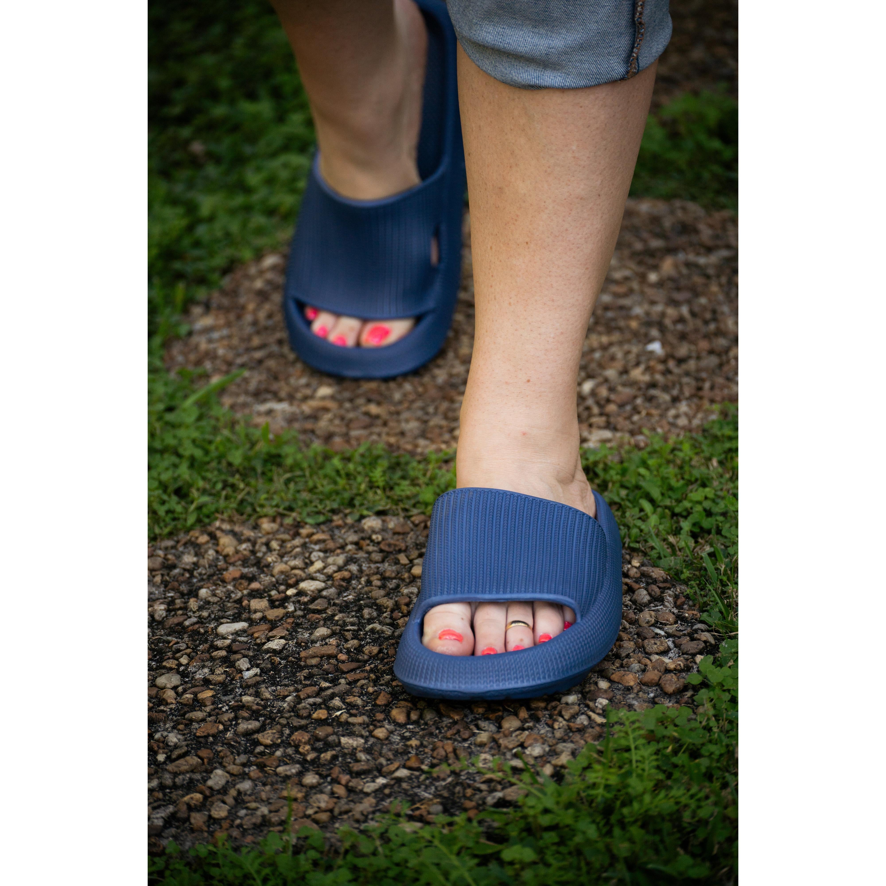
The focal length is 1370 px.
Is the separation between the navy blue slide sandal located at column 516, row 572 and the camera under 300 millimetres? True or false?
False
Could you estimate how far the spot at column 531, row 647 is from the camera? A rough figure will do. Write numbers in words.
Six hundred fifty-six millimetres
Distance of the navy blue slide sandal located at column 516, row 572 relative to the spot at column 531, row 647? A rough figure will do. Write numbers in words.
Forty-two millimetres
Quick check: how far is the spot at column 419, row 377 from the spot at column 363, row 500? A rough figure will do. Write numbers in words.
One hundred fifty-eight millimetres
